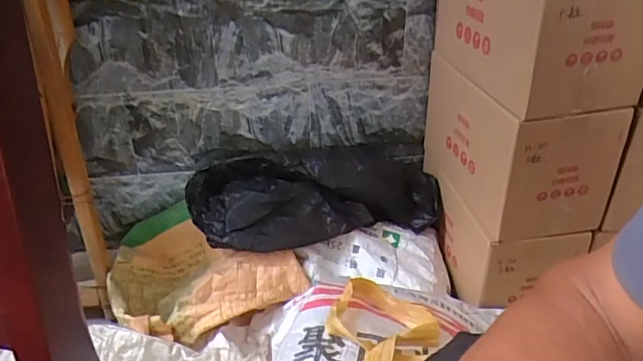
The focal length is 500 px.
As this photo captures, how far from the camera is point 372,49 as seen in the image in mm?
1135

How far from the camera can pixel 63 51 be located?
84.8cm

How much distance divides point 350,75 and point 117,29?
49.9 centimetres

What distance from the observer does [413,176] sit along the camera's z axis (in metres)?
1.184

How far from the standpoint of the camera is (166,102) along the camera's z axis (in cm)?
101.2

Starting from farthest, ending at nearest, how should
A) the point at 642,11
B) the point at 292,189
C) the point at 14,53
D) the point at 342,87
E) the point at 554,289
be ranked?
the point at 342,87 > the point at 292,189 > the point at 642,11 > the point at 554,289 > the point at 14,53

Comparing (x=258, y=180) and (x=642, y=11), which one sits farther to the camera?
(x=258, y=180)

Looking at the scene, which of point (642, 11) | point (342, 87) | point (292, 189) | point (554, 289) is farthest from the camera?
point (342, 87)

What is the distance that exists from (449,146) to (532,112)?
312 millimetres

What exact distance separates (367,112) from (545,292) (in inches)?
35.42

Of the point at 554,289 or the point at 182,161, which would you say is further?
the point at 182,161

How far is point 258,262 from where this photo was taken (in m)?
1.000

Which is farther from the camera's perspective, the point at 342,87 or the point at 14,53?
the point at 342,87

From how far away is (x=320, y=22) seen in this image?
3.406ft

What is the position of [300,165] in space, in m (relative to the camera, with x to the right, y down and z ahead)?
(-0.045, -0.033, 1.060)

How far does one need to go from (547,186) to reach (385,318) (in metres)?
0.380

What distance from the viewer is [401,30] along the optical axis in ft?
3.804

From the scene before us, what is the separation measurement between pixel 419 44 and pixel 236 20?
1.579ft

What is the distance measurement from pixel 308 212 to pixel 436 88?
0.424 meters

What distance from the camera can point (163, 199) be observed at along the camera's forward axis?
1.160 meters

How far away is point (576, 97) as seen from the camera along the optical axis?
803 millimetres

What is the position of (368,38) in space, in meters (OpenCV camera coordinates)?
(0.105, -0.318, 1.121)

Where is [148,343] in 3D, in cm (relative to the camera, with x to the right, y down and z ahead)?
(-30.7, 28.8, 87.7)
